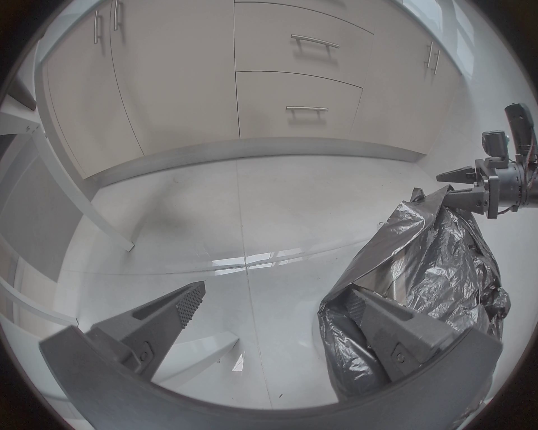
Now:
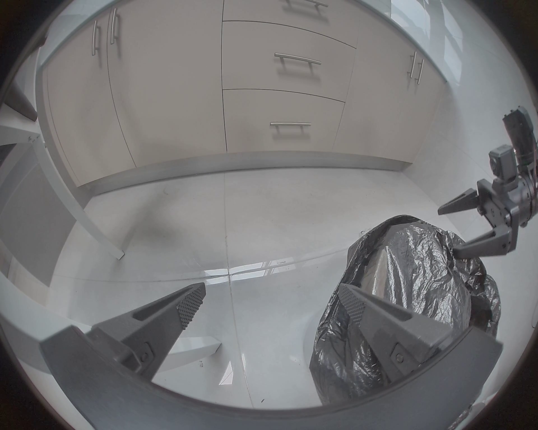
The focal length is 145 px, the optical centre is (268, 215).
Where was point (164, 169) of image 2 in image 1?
[173, 157]
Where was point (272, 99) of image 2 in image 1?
[288, 83]
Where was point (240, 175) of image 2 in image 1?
[253, 162]
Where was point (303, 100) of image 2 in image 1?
[319, 84]
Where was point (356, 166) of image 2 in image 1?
[370, 155]
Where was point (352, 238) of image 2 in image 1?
[369, 229]
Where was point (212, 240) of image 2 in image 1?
[226, 230]
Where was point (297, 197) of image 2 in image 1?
[313, 185]
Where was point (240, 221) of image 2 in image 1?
[255, 210]
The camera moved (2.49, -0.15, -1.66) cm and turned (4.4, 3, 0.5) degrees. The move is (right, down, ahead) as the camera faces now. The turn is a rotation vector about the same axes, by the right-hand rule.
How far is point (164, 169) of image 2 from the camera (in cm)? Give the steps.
In image 1: (173, 157)
Lens distortion: too large to triangulate
Depth by eye ≈ 54.0 cm
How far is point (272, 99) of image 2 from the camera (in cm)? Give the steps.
In image 1: (288, 83)
Lens distortion: too large to triangulate
Depth by eye ≈ 40.5 cm
